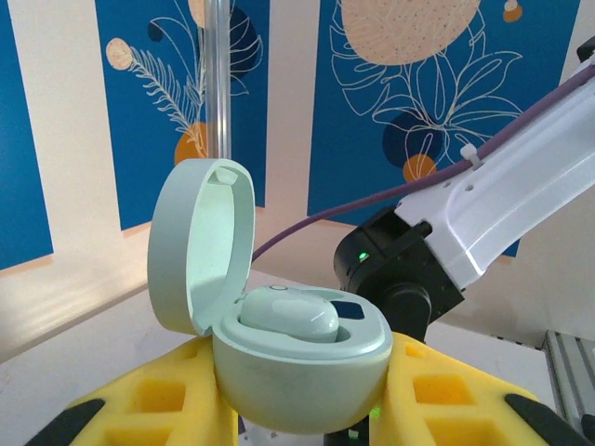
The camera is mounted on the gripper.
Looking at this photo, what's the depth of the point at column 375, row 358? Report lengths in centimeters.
Around 7.0 centimeters.
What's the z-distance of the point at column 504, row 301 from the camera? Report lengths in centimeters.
Around 68.0 centimeters.
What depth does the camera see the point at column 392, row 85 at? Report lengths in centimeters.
Around 67.6 centimeters.
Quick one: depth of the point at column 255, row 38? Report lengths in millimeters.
Around 775 millimeters.
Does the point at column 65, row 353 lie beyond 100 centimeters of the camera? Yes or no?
No.
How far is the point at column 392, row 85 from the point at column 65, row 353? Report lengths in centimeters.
Around 70.2 centimeters.
